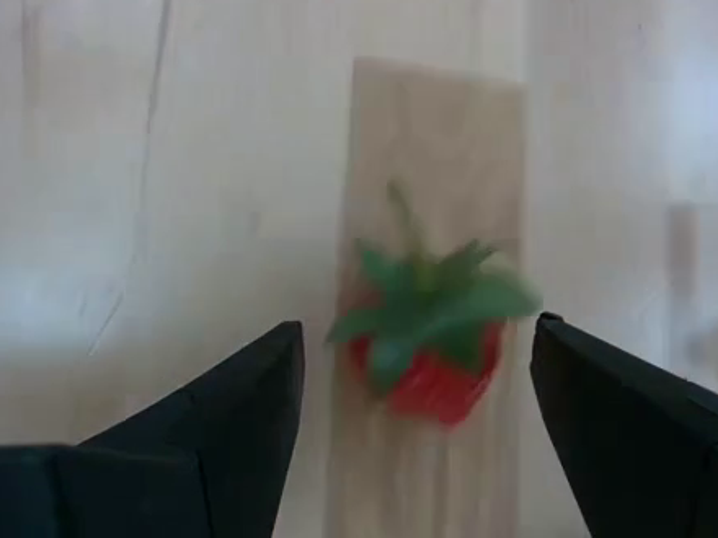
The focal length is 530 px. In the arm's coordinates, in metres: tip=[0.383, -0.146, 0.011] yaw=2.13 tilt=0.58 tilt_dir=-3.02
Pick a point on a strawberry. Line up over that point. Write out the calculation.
Strawberry: pixel (429, 343)
Spot straight below the gripper: (414, 342)
Gap right in the picture ≈ -0.001 m
Gap up in the picture ≈ 0.000 m
Picture right, in the arm's axes = (cos(yaw), sin(yaw)) = (cos(2.13), sin(2.13)) = (-0.531, 0.848)
Picture up, in the arm's axes = (-sin(yaw), cos(yaw)) = (-0.848, -0.531)
Move = gap right × picture right + gap up × picture up = -0.001 × (-0.531, 0.848) + 0.000 × (-0.848, -0.531) = (0.001, -0.001) m
Target = tip + move = (0.383, -0.146) + (0.001, -0.001) = (0.384, -0.147) m
Distance to move = √(0.001² + (-0.001)²) = 0.001 m
Lined up to begin with (within 0.02 m)? 0.001 < 0.02, so yes
